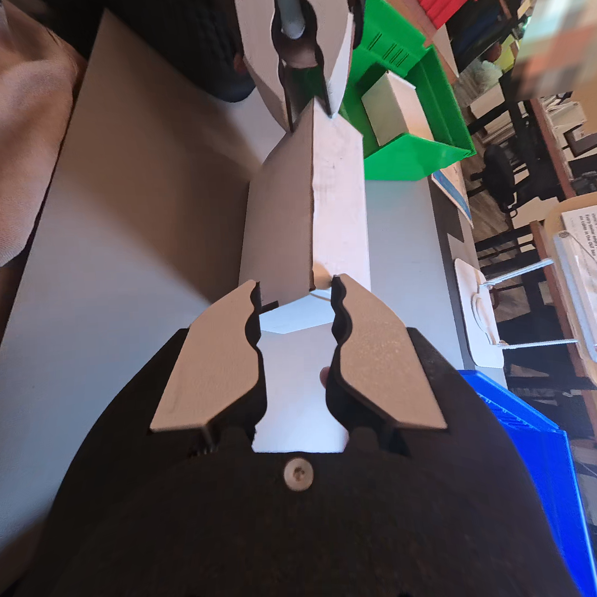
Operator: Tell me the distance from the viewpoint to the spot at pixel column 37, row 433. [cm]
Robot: I'd estimate 13.5 cm.
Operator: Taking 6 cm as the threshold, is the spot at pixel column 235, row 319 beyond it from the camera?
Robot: Yes
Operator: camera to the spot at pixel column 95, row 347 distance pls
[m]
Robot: Approximately 0.159 m.
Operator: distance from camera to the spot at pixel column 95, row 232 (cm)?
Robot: I'd say 17.3 cm.
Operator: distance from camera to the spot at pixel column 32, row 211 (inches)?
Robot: Close to 5.8 in.
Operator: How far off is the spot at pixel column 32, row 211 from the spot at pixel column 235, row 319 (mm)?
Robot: roughly 152 mm
